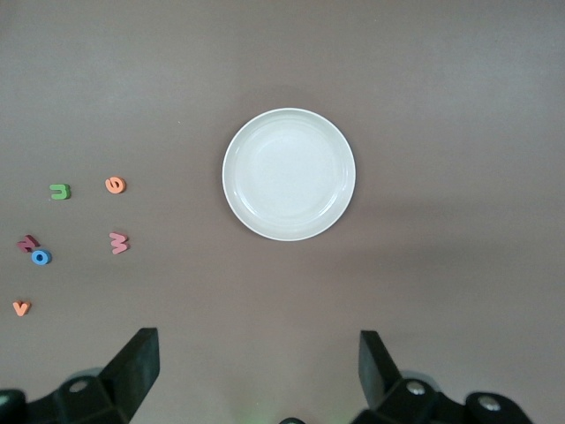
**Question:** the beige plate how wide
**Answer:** approximately 20.0 cm

